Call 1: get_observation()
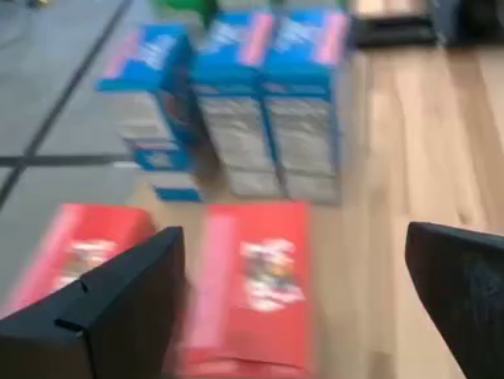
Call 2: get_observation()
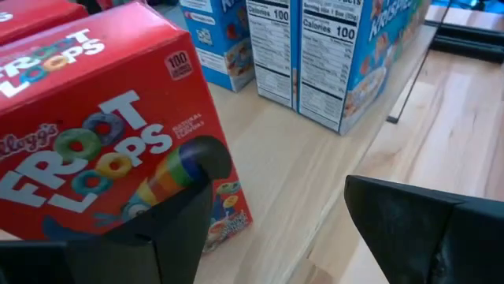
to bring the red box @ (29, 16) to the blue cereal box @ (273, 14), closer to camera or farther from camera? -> farther
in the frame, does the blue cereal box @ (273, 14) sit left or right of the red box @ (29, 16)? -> right
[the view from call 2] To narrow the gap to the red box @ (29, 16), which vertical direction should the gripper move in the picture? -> up
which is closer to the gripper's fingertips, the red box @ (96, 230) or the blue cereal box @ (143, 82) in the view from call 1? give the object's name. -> the red box
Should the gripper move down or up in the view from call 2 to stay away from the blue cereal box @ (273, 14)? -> down
